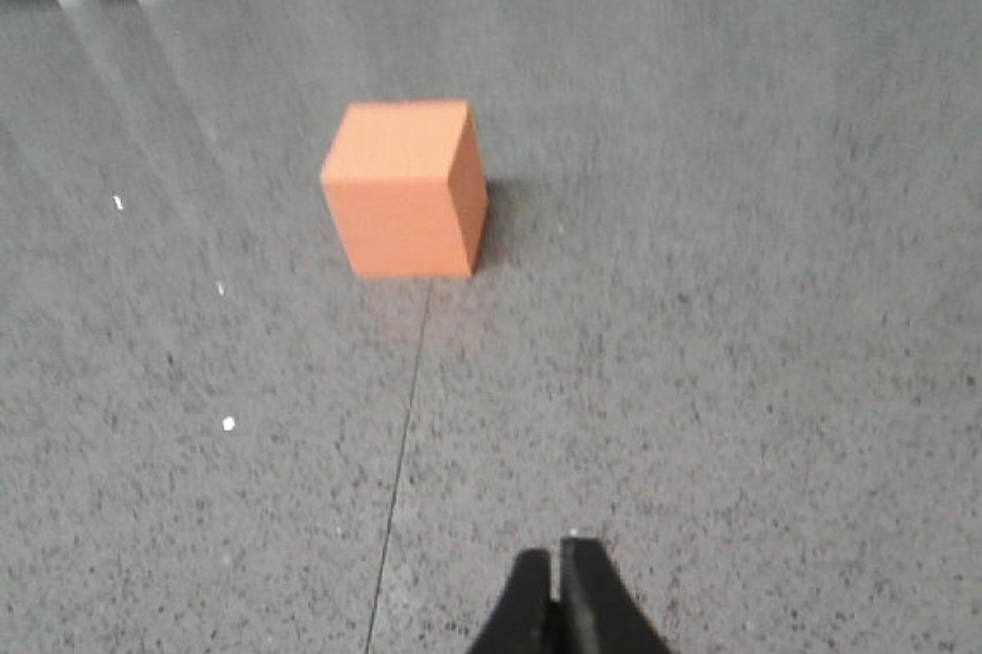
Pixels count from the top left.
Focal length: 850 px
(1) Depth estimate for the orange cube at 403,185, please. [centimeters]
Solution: 38.3 cm.
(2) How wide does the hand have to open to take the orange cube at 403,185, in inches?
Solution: 3.2 in.
